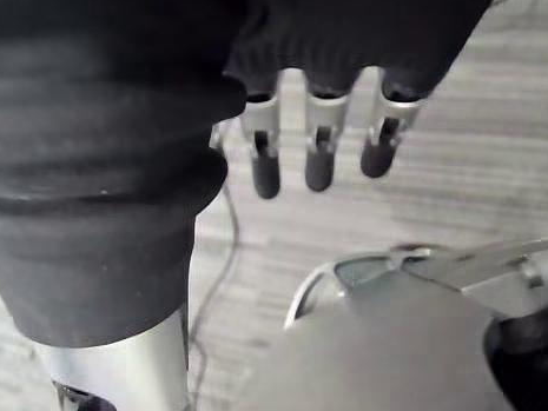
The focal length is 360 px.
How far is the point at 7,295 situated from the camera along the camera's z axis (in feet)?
0.273

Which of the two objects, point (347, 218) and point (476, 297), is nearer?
point (476, 297)

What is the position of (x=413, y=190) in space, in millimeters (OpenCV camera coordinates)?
(230, -26, 568)

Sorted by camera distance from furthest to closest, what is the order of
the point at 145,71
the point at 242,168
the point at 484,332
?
the point at 242,168, the point at 484,332, the point at 145,71

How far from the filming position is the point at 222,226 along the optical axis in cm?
66.6

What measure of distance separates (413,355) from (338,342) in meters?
0.033

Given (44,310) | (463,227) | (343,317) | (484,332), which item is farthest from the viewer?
(463,227)

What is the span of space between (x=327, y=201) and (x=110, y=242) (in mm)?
557

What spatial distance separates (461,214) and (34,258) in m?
0.580

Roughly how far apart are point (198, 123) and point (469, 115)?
0.621 meters

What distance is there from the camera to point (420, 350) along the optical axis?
0.421ft

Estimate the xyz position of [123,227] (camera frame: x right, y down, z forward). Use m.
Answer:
(-0.026, 0.004, 0.063)

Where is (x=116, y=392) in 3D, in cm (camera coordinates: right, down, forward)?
(-6.0, 7.1, 13.3)

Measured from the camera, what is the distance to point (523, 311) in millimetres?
132

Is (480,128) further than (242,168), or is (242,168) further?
(242,168)

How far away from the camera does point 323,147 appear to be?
198mm

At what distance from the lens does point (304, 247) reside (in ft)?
1.985

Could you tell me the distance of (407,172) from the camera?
0.580 meters

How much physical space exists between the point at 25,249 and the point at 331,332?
127mm

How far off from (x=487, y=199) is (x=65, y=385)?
0.576 meters

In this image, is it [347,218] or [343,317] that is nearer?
[343,317]

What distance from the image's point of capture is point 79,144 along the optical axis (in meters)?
0.053

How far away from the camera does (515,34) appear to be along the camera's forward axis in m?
0.567
